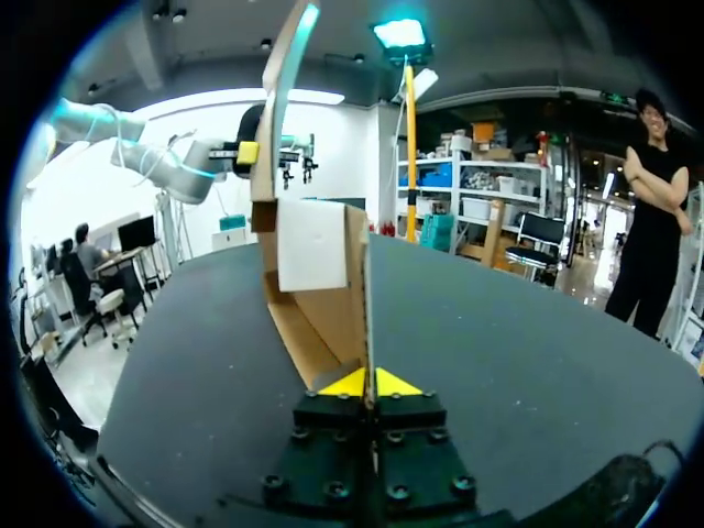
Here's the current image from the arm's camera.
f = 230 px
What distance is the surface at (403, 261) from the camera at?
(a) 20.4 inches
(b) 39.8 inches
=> a
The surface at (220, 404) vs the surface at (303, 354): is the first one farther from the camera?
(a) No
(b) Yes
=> a
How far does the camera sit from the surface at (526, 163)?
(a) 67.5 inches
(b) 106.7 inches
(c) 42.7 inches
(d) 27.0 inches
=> a
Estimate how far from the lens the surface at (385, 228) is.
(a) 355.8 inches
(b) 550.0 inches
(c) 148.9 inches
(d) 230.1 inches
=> c
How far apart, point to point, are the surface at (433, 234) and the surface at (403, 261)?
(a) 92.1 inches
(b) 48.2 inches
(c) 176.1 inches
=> a
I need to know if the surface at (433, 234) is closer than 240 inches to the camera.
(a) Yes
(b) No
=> a
